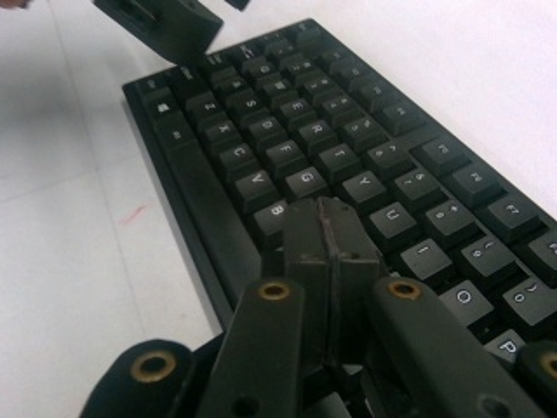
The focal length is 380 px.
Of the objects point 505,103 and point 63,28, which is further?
point 63,28

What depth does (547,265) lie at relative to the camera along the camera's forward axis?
126mm

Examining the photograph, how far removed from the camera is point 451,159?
6.20 inches

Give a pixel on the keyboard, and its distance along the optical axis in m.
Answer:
(401, 166), 0.159 m

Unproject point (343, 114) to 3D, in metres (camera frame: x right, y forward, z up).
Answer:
(0.031, 0.179, 0.045)

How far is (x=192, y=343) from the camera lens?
14.0cm

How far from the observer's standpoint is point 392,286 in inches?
2.76

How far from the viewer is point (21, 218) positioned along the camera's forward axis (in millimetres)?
179

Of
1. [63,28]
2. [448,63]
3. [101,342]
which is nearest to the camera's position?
[101,342]

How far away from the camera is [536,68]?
230 millimetres

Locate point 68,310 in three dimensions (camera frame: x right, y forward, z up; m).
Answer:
(-0.083, 0.150, -0.040)

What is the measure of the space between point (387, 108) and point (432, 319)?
13.8 centimetres

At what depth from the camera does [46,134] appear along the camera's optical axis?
21.2 cm

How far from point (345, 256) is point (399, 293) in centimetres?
1.2

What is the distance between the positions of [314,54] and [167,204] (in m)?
0.119

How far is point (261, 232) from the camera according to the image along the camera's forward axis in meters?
0.145

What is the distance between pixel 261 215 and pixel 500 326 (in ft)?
0.295

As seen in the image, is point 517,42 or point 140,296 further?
point 517,42
